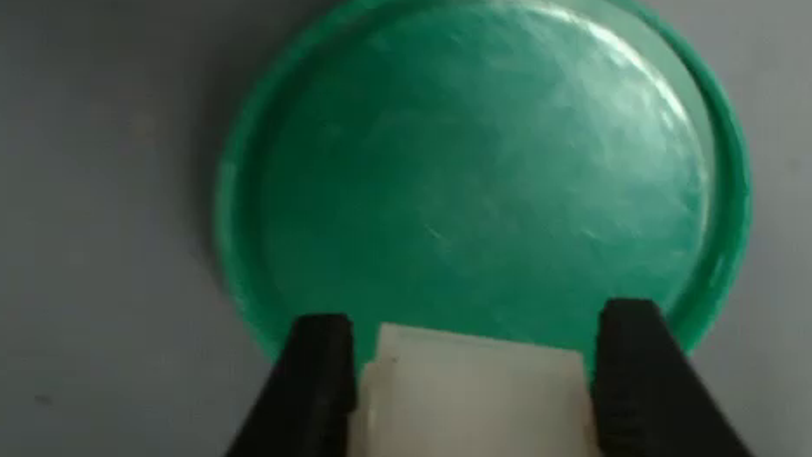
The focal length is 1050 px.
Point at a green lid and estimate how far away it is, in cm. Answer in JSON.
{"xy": [486, 150], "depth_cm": 17.5}
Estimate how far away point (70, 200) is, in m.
0.182
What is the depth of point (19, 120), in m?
0.177
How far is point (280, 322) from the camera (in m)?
0.185
